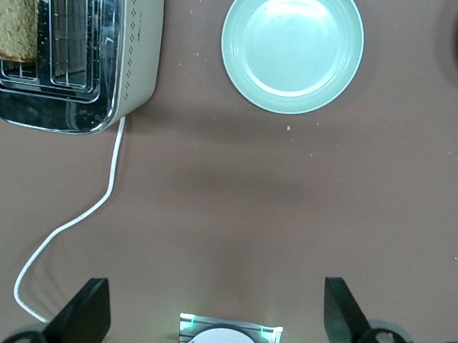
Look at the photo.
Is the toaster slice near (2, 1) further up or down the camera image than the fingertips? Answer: up
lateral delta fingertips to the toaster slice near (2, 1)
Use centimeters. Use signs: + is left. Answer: 21
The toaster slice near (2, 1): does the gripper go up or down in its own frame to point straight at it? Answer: up
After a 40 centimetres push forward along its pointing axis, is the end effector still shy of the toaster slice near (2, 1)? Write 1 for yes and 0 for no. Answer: 0
